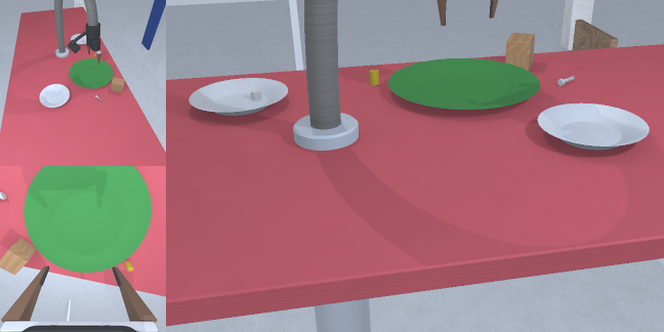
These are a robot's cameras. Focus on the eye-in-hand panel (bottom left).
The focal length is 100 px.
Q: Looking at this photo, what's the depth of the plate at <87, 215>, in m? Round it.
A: About 0.20 metres from the camera.
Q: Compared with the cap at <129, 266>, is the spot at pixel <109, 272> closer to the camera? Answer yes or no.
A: no
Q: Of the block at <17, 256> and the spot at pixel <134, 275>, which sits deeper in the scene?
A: It would be the spot at pixel <134, 275>.
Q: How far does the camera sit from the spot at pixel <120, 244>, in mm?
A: That's 234 millimetres.
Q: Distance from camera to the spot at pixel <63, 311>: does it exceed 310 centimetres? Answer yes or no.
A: no
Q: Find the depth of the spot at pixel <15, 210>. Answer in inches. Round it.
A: Around 8 inches.
